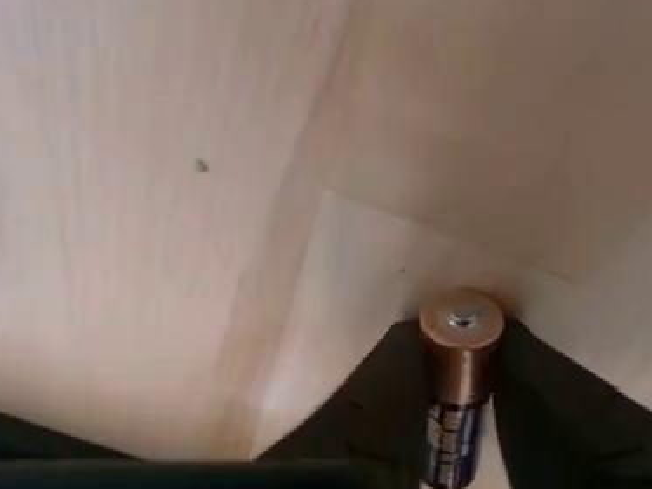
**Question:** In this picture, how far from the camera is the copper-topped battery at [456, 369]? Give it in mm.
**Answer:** 89 millimetres.

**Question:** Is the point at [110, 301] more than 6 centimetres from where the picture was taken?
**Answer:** Yes.

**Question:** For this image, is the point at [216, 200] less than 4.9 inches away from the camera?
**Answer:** Yes.

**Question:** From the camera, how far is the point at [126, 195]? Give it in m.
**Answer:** 0.097 metres.

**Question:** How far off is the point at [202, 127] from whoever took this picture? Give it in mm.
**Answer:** 83 millimetres.

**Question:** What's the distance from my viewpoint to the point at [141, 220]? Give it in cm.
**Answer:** 10.0 centimetres.

